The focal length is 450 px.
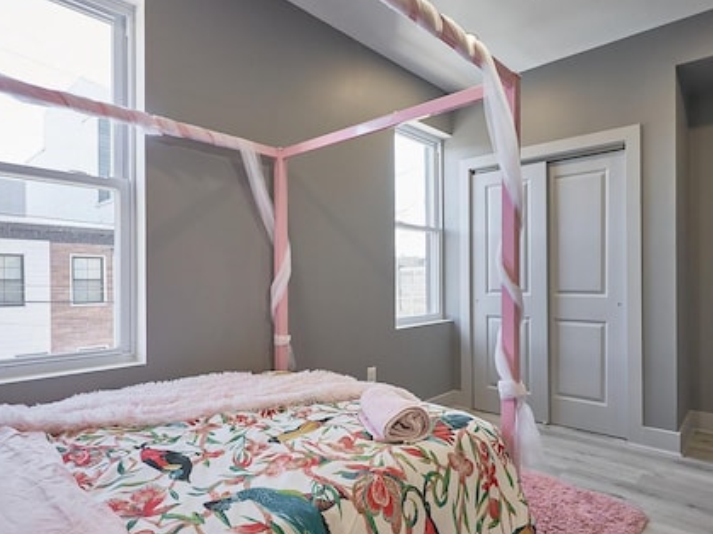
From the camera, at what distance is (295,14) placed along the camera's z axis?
2.82 meters

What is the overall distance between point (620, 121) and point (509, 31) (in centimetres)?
95

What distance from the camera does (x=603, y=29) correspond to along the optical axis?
279 centimetres

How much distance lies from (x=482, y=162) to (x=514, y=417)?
254 centimetres

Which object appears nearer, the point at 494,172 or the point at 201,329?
the point at 201,329

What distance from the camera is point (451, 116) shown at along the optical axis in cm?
384

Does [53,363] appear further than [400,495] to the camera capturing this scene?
Yes

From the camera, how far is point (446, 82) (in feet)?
12.0

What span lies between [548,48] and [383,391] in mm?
2757

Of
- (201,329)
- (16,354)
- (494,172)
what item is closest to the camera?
(16,354)

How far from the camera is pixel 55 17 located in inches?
86.0

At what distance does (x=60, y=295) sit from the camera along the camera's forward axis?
2097mm

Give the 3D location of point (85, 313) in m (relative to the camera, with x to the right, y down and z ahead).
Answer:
(-1.18, 0.22, 2.15)

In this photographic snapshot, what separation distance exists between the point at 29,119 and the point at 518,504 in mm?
2436

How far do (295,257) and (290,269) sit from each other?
0.70 feet

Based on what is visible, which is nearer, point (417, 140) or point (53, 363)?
point (53, 363)

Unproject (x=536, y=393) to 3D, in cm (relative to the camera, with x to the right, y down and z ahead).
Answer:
(141, 98, 323)

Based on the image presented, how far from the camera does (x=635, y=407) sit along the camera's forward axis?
2.68 metres

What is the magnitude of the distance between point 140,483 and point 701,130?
3.82 meters

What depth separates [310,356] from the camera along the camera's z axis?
280 centimetres

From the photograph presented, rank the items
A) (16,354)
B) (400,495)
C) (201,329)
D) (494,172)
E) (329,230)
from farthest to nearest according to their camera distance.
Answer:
(494,172) > (329,230) > (201,329) > (16,354) > (400,495)

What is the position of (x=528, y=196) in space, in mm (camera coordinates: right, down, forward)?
(1347, -543, 3335)

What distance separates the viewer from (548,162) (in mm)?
3270
